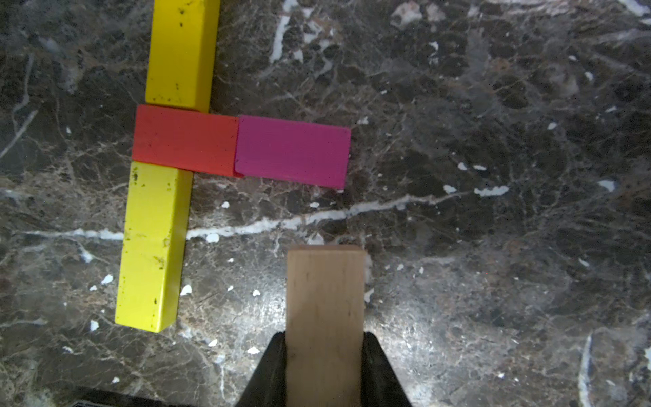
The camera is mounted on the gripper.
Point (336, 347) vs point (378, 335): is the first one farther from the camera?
No.
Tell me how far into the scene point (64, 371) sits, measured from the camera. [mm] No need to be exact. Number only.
153
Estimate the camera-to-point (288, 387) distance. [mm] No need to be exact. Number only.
84
